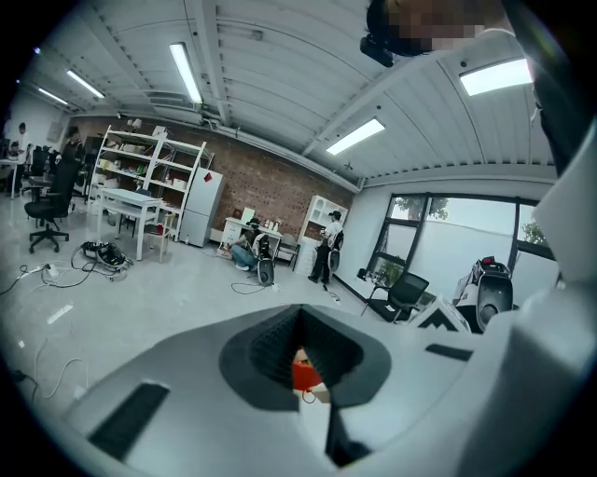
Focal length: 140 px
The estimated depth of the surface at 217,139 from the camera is 8.2 ft.
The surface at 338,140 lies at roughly 6.1 ft from the camera.
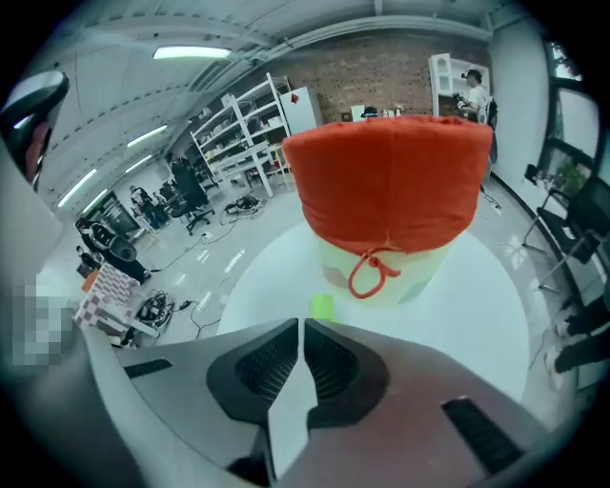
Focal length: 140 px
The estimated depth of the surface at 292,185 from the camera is 7.4 ft.
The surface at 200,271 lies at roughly 4.4 ft from the camera.
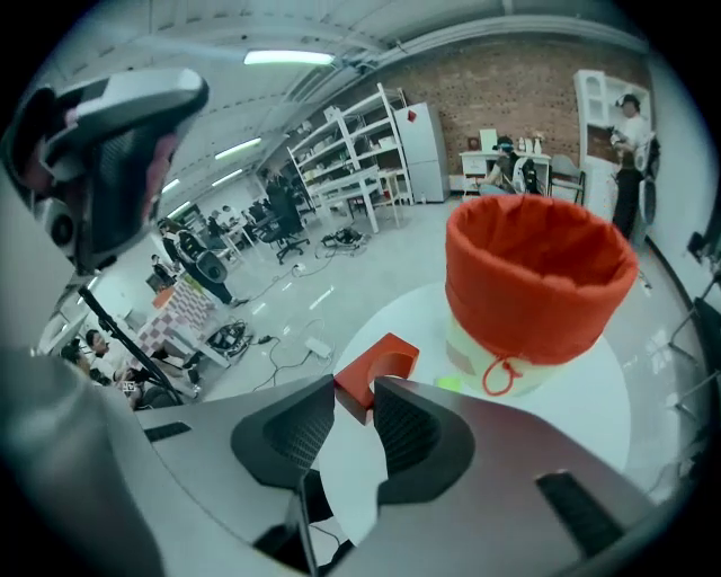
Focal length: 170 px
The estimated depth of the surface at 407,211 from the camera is 8.0 ft.
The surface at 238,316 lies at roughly 5.8 ft from the camera.
